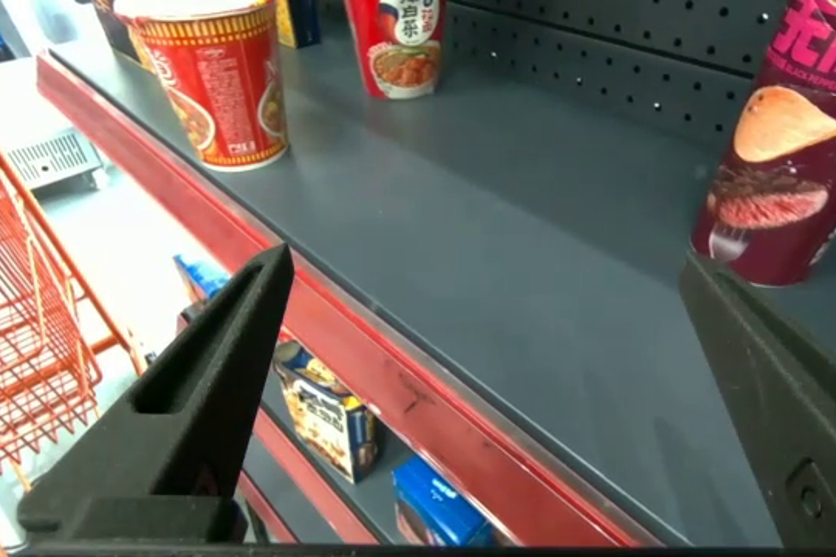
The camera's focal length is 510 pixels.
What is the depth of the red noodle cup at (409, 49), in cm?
43.1
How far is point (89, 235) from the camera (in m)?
1.564
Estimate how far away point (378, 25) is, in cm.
40.5
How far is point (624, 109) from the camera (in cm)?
42.7
